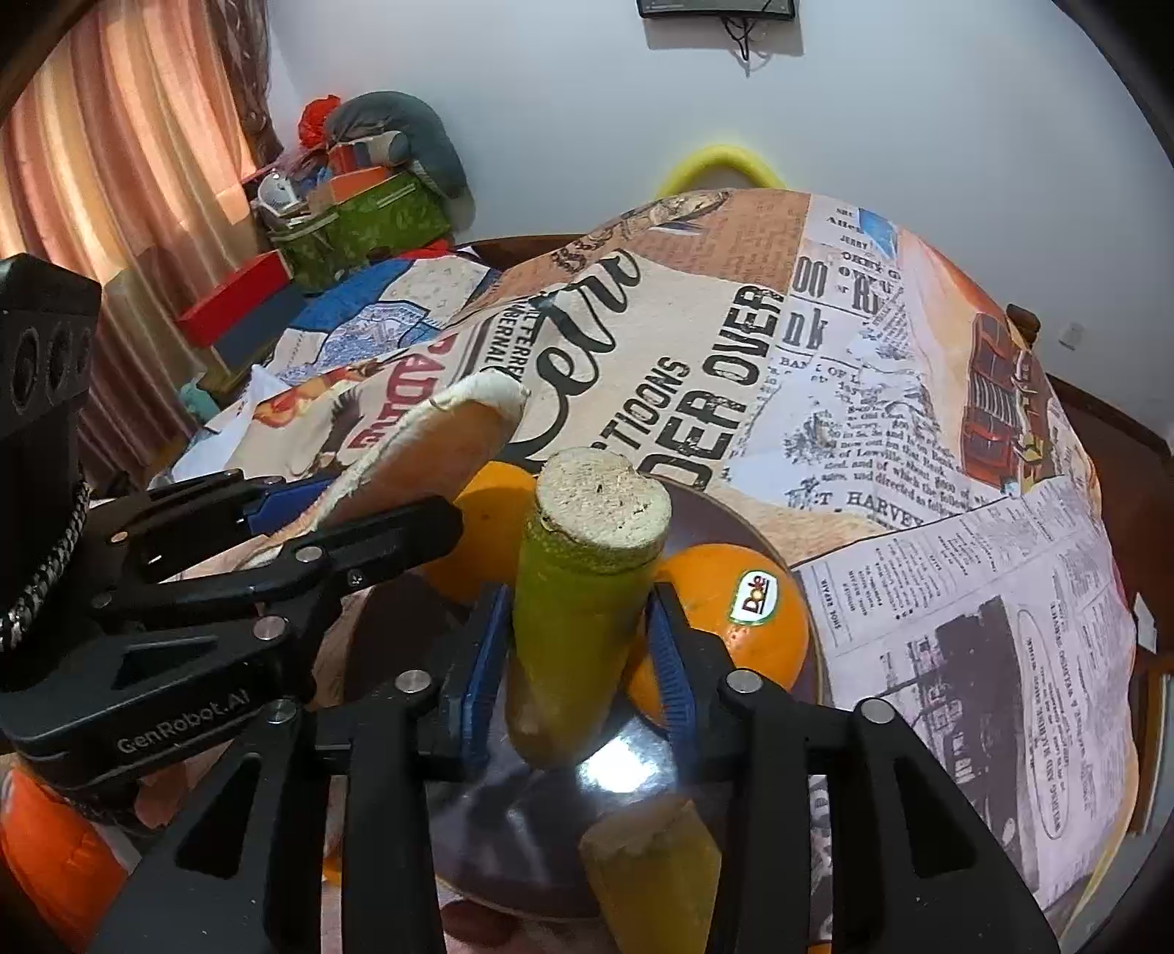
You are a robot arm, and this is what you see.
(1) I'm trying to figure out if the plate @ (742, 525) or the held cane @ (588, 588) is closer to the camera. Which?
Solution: The held cane.
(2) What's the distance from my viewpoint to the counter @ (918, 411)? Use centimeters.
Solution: Somewhere near 23.2 centimeters.
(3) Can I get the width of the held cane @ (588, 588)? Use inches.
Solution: I'd put it at 1.2 inches.
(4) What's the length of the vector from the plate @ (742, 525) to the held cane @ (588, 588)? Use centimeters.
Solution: Best guess: 11.4 centimeters.
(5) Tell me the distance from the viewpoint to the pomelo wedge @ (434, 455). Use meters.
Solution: Estimated at 0.113 meters.
